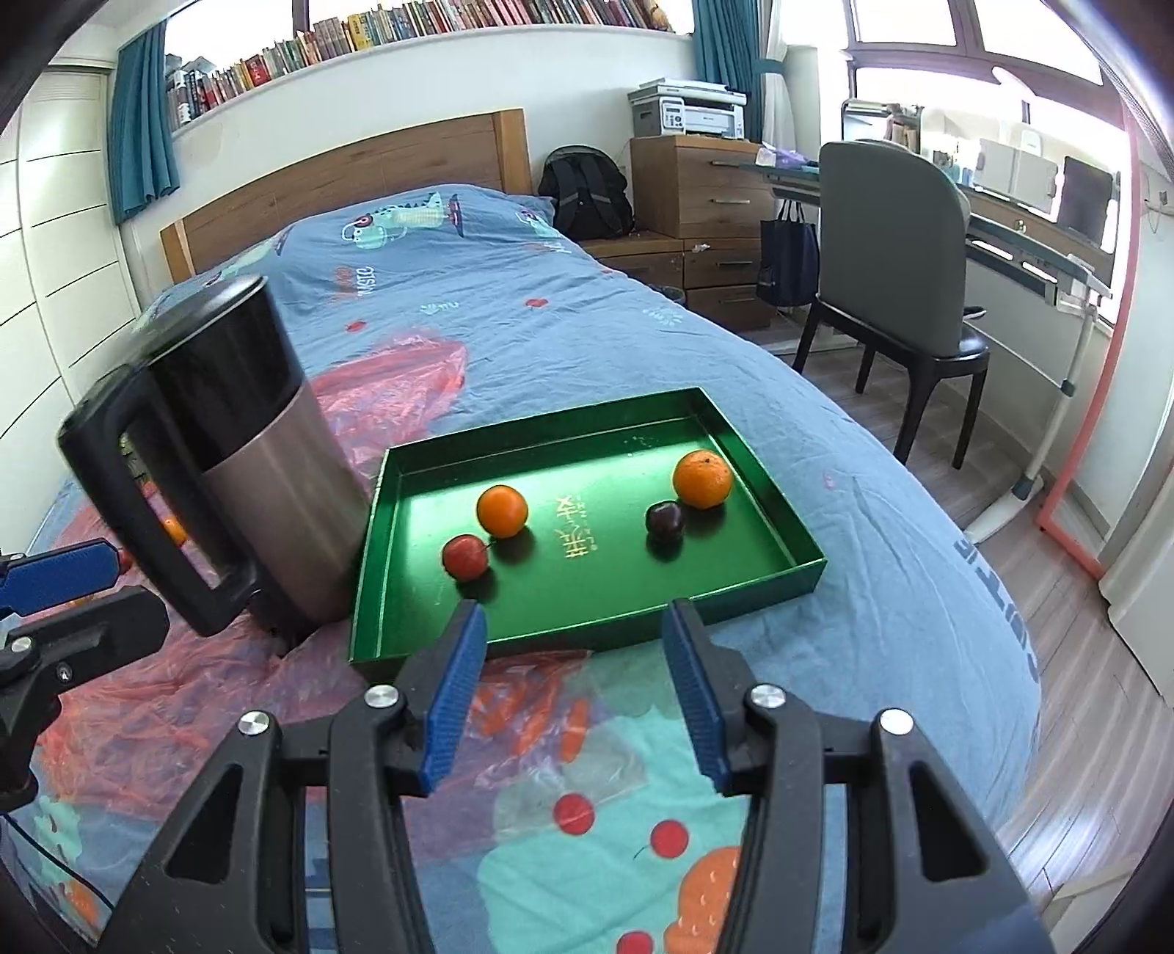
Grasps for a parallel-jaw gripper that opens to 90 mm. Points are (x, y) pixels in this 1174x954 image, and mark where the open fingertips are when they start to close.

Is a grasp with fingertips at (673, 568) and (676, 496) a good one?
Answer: No

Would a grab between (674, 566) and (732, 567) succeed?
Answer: No

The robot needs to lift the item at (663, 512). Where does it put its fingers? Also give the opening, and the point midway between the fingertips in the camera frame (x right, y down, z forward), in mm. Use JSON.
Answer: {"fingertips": [[631, 527], [697, 531]], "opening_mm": 47, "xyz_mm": [65, 26, 317]}

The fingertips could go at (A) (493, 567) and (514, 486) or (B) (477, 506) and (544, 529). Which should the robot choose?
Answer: B

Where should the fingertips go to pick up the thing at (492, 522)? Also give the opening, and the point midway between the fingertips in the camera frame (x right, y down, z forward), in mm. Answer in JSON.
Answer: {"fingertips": [[468, 534], [543, 511]], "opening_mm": 59, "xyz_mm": [-51, 23, 335]}

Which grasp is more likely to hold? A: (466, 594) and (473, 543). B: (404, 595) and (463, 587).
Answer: A

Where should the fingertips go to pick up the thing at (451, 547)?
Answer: [[439, 569], [502, 562]]

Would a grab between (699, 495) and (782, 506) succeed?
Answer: No

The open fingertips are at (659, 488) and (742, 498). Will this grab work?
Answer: Yes

